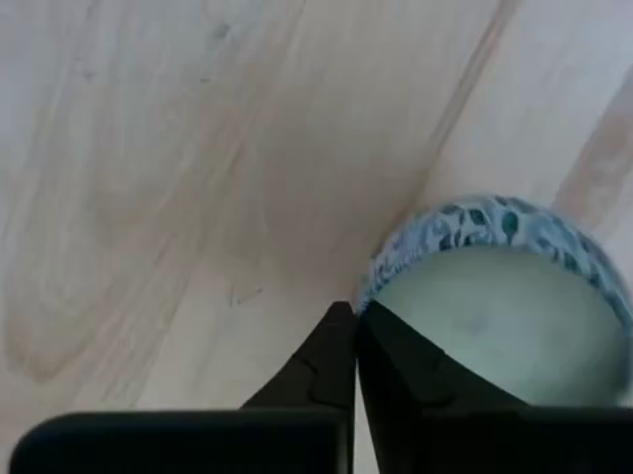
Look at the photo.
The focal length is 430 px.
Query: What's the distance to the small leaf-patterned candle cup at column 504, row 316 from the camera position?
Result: Roughly 12.1 cm.
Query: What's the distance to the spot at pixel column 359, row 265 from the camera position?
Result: Roughly 12.1 cm.
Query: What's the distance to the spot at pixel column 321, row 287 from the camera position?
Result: Roughly 12.2 cm.
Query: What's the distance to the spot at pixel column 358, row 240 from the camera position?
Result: Roughly 11.9 cm.
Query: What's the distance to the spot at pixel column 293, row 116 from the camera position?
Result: Roughly 10.6 cm.
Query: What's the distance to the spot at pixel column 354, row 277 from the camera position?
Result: Roughly 12.2 cm.
